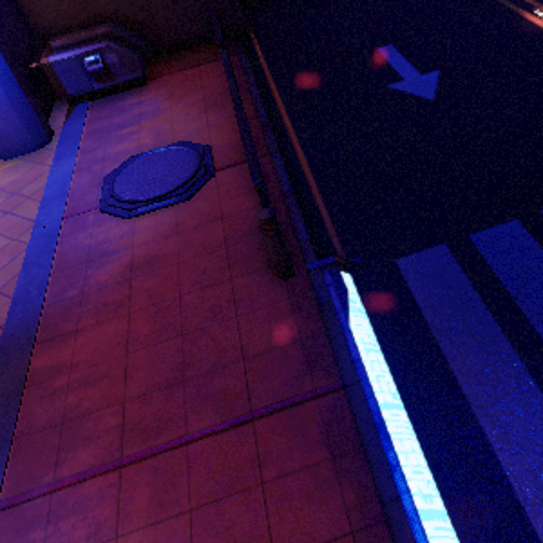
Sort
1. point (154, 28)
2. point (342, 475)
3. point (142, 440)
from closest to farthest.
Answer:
point (342, 475)
point (142, 440)
point (154, 28)

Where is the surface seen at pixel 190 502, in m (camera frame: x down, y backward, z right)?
(2.11, -6.06, -0.71)

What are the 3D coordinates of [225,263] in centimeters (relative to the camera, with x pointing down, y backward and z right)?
(-17, -835, -60)

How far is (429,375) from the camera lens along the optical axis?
21.0ft

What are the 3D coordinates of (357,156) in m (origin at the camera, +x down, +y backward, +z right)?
(-2.01, -9.68, 1.50)

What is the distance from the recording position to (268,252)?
8.26m

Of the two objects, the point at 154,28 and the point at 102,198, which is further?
the point at 154,28

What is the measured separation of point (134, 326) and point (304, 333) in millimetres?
2328

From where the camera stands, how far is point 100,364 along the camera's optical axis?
25.1 ft

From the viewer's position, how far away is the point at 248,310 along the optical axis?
7.59 meters

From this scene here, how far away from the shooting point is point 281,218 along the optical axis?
28.7 feet

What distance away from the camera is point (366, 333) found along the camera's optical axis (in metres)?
6.89

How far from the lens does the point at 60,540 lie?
6.21m

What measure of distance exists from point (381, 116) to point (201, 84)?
469cm

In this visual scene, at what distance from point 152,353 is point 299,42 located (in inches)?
373

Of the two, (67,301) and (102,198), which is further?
(102,198)

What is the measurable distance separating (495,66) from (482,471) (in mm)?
8182

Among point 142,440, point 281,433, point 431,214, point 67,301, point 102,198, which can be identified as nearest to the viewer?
point 281,433

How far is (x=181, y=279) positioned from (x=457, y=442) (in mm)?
4259

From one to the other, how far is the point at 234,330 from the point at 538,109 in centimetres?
638

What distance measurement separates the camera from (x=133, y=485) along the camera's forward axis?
637cm

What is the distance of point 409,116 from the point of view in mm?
10142

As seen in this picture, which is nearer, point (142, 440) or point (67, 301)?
point (142, 440)
